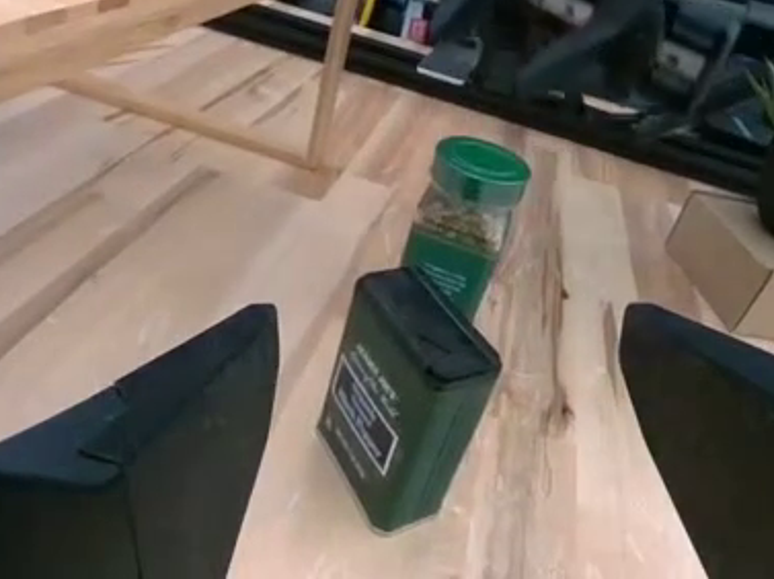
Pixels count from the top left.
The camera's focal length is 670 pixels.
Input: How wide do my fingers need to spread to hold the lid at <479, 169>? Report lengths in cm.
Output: Maybe 4.2 centimetres.
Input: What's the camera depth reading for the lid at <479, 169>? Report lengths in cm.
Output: The depth is 29.8 centimetres.
